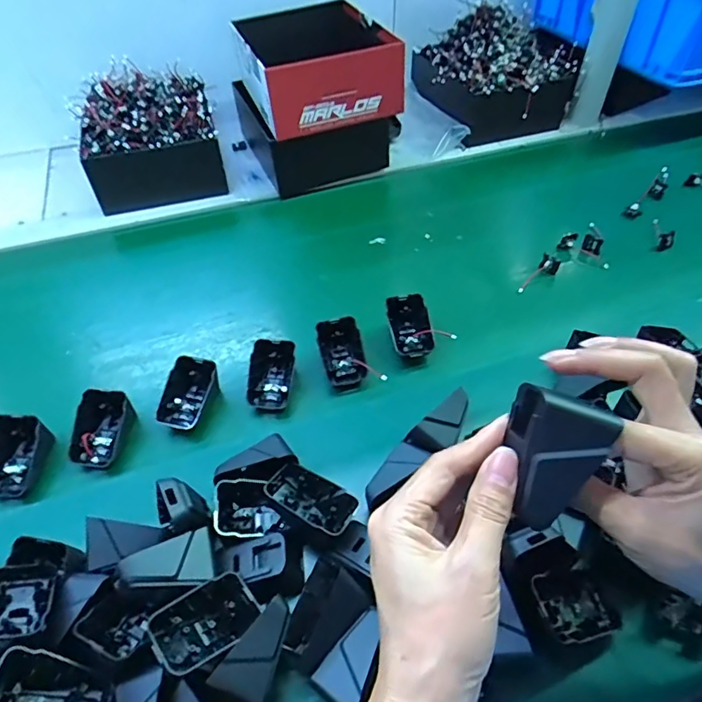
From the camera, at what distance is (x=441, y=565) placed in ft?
0.736

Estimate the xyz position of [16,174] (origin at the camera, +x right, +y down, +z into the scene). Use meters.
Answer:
(-0.556, -0.292, 0.836)

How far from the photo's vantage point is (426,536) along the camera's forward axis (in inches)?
9.43

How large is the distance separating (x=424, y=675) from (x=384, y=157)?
70.9 cm

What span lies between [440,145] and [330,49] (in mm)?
248

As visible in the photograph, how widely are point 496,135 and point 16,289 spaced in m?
0.806

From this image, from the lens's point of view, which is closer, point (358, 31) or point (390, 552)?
point (390, 552)

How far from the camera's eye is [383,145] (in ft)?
2.483

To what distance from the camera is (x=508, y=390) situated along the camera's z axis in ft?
1.652

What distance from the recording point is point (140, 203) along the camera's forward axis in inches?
28.95

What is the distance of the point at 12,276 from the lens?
744 millimetres

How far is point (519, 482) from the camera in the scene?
24.8 centimetres

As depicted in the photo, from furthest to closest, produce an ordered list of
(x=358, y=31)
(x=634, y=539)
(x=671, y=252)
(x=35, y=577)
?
(x=358, y=31)
(x=671, y=252)
(x=35, y=577)
(x=634, y=539)

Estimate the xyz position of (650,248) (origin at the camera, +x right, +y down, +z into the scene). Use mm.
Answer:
(389, -133, 654)

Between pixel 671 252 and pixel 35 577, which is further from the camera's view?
pixel 671 252

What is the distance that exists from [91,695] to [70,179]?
73.5 cm

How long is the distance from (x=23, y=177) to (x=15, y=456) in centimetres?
58.2

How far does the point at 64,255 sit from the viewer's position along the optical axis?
0.738 m

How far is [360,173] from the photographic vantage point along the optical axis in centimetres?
77.9

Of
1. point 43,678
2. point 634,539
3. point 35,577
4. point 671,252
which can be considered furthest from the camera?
point 671,252

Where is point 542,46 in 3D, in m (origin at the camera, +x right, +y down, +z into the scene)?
(0.299, -0.475, 0.786)

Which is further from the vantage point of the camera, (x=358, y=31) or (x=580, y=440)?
(x=358, y=31)

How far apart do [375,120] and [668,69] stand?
0.445 meters
